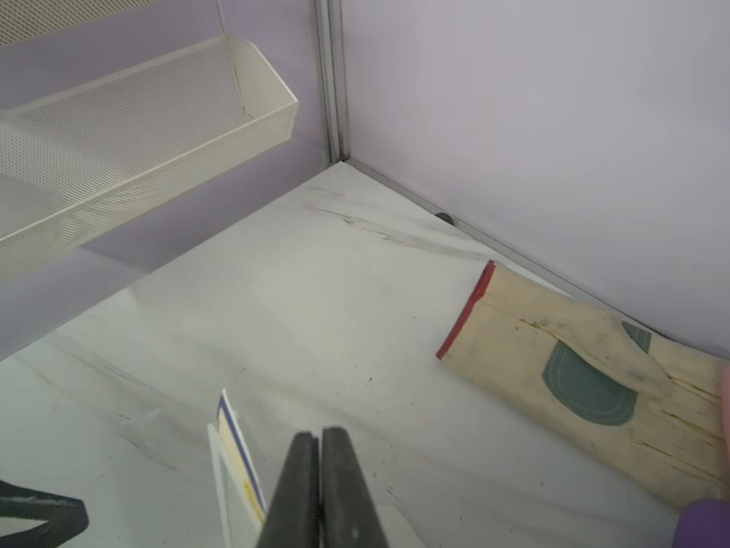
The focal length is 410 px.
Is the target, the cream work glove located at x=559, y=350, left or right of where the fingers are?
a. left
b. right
b
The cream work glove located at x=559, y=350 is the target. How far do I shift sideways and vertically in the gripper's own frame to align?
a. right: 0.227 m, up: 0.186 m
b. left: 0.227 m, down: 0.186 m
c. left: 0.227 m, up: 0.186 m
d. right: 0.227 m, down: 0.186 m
d
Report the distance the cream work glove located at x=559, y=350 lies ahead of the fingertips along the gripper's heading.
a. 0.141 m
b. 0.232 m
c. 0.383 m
b
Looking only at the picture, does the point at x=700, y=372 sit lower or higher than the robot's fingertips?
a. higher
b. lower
a
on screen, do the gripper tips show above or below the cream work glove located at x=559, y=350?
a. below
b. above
a
